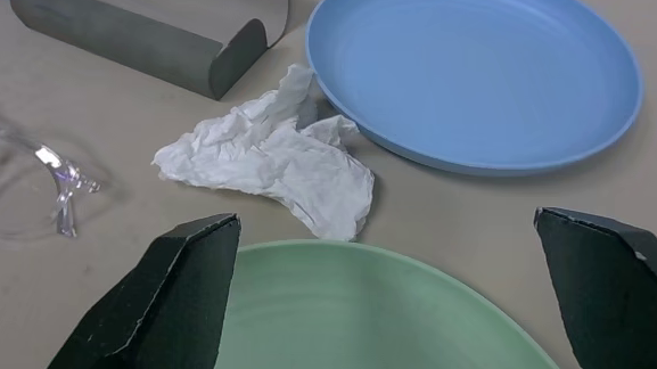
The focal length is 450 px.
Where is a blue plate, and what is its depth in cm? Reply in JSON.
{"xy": [477, 65], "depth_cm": 26.5}
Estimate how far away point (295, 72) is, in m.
0.228
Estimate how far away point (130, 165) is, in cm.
21.1
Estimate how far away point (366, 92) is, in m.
0.242
